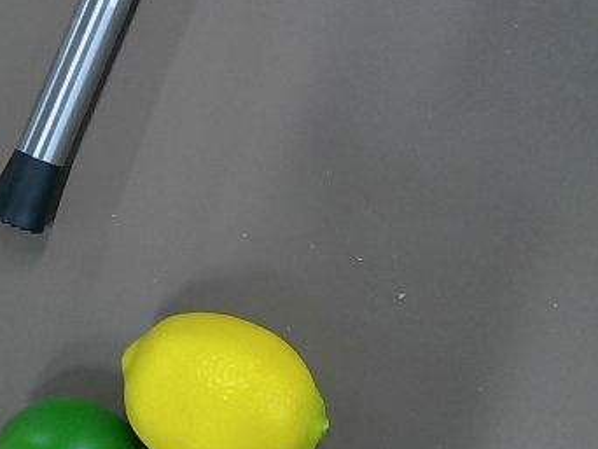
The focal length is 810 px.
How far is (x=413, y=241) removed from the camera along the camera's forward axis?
37.3 cm

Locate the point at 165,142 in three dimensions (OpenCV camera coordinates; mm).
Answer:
(-66, -41, 397)

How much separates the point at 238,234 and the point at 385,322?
7.9 centimetres

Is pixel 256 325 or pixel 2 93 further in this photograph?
pixel 2 93

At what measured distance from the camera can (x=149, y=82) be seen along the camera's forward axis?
0.400 m

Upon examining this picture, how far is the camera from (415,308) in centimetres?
37.1

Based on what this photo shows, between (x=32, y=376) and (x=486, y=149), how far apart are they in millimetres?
247

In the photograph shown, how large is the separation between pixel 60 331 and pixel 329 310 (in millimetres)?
137

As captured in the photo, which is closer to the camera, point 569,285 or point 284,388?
point 284,388

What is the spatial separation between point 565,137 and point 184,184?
176 mm

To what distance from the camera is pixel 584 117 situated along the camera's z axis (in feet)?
1.187

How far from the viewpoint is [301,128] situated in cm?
38.4

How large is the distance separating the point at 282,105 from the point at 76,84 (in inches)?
4.01

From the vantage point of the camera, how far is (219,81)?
0.393 metres

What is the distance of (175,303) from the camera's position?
392 millimetres

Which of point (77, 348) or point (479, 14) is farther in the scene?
point (77, 348)

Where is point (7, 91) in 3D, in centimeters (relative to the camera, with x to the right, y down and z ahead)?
(-15.4, -7.0, 41.3)

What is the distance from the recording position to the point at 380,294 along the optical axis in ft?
1.229

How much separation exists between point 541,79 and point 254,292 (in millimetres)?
161

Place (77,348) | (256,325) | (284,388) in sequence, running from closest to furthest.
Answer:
(284,388) < (256,325) < (77,348)

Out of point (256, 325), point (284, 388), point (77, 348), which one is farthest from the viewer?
point (77, 348)

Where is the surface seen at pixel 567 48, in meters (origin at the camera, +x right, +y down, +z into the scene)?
(0.118, -0.078, 0.364)

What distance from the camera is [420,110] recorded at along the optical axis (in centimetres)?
37.5
